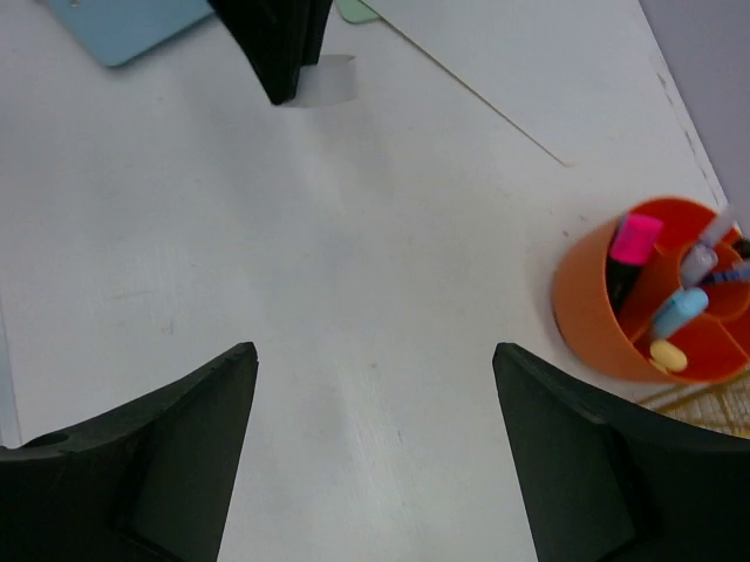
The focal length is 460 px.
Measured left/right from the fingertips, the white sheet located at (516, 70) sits 5.9 in to the right.
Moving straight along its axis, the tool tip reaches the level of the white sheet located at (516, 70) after 16.2 in.
